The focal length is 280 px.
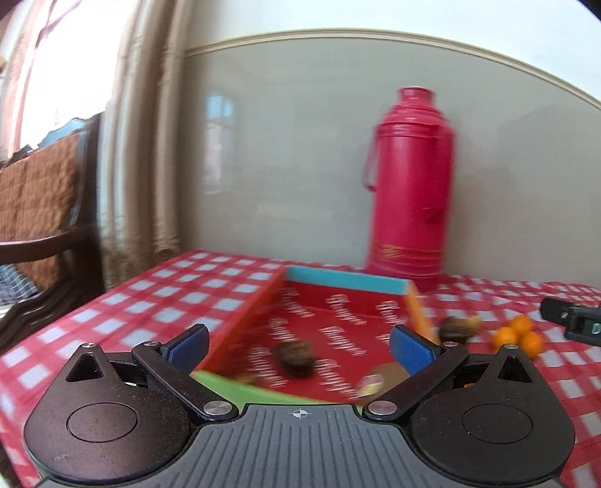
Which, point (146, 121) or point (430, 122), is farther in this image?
point (146, 121)

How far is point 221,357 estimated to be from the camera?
7.77 inches

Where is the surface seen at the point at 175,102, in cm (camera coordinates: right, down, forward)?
(-29.8, -37.5, 54.6)

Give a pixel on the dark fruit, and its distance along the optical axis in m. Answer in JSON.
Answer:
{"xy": [454, 328], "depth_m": 0.289}

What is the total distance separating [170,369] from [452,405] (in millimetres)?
81

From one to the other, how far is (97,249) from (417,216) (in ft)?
2.464

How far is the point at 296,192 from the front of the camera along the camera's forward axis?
1.978 feet

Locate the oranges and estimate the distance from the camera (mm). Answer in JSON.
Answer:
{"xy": [518, 333], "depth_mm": 272}

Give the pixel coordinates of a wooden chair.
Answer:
[41,225]

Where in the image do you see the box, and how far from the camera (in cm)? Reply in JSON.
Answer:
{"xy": [338, 279], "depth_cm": 36.5}

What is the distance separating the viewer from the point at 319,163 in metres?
0.578

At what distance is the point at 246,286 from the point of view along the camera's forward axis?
0.446m

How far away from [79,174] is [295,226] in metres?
0.609

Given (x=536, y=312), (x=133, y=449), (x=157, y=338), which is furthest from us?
(x=536, y=312)

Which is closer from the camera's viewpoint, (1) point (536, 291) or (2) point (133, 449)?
(2) point (133, 449)

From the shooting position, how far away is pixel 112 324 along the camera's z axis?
0.288 metres

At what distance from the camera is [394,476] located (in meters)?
0.038

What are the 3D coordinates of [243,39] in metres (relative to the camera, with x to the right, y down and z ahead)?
(-0.140, -0.547, 0.531)

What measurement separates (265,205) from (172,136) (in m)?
0.286

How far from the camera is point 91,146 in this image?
0.552m

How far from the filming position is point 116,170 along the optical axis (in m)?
0.511
